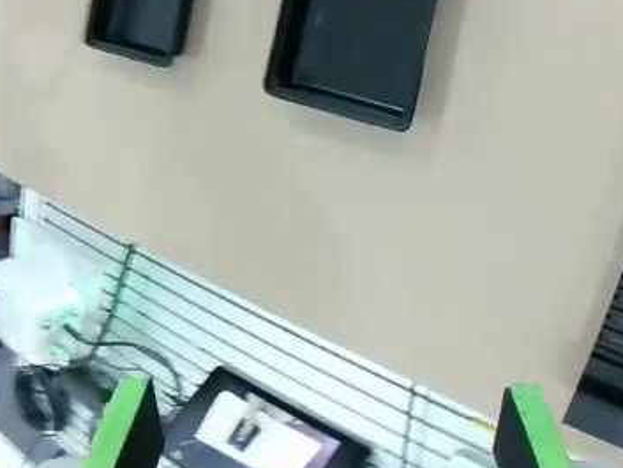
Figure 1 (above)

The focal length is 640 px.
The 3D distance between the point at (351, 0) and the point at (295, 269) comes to 25cm.
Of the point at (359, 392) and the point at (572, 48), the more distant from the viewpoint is the point at (359, 392).
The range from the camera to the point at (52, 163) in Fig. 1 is 75cm.
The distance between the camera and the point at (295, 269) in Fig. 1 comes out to 59cm.
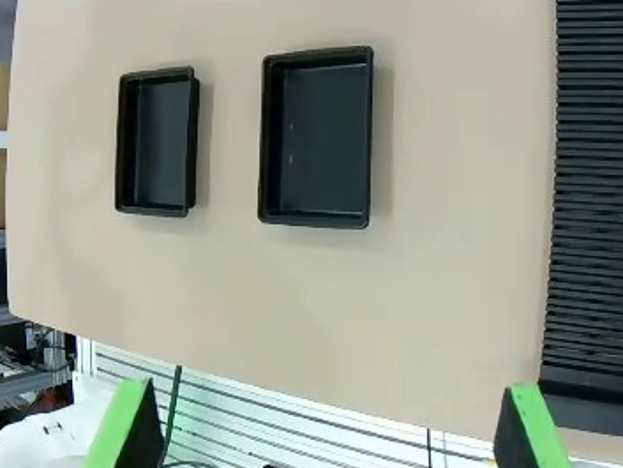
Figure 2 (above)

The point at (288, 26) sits 71cm from the camera.
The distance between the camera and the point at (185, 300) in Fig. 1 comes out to 86cm.
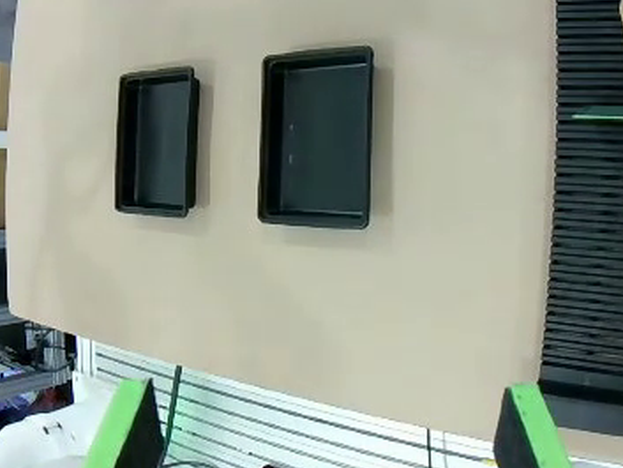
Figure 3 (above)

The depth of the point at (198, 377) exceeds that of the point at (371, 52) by 39cm.
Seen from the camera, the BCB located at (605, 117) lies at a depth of 51cm.
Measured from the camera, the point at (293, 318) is 73cm away.
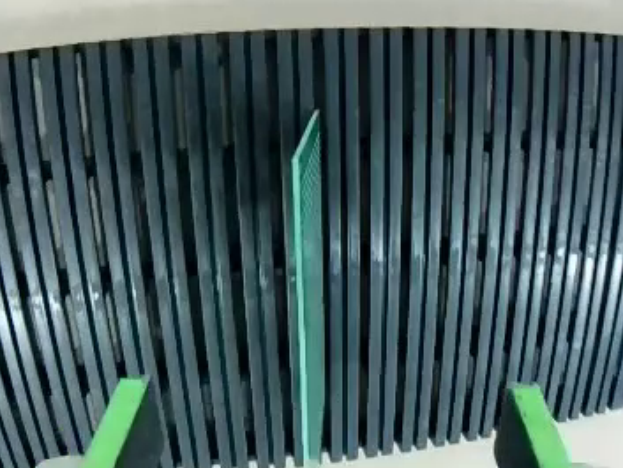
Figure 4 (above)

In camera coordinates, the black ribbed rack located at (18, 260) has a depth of 22cm.
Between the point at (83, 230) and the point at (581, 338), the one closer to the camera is the point at (83, 230).
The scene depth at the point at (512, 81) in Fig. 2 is 58cm.
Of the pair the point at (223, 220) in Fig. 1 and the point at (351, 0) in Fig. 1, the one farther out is the point at (223, 220) in Fig. 1.
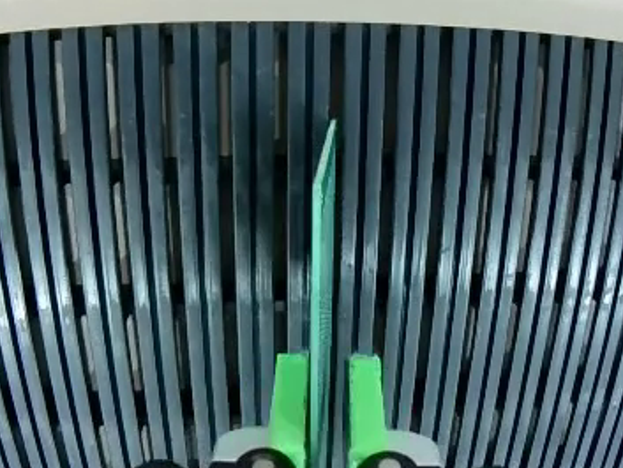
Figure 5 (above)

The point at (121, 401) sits 20cm from the camera.
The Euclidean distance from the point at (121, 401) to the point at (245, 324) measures 5cm.
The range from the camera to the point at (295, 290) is 19cm.
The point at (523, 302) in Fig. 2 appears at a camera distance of 59cm.
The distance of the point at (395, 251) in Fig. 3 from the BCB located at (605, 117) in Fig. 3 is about 26cm.
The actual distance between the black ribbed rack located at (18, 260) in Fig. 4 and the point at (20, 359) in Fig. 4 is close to 4cm.
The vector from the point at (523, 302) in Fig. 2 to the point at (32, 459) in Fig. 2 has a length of 78cm.
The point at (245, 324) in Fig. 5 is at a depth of 20cm.
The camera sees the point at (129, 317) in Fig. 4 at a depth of 23cm.
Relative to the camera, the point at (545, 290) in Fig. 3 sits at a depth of 57cm.
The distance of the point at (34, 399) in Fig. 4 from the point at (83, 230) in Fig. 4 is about 8cm.
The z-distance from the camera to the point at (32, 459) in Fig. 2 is 90cm.
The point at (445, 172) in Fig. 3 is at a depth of 62cm.
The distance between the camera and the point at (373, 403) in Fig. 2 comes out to 68cm.
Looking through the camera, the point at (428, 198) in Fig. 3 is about 63cm away.
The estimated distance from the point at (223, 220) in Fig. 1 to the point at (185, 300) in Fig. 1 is 28cm.
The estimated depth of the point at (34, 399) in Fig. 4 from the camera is 23cm.
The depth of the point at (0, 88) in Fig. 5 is 17cm.
